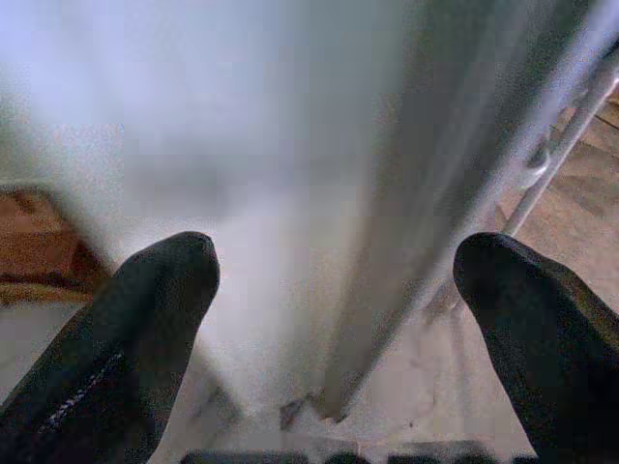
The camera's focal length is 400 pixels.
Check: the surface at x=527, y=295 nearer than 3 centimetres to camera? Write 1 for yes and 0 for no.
0

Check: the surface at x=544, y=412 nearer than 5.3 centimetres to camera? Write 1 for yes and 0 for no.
0

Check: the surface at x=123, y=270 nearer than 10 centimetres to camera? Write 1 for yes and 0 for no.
1

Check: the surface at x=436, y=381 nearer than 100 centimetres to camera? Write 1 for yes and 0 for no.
1

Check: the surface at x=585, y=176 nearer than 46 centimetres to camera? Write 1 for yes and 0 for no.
0

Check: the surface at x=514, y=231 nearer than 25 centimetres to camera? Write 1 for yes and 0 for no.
0

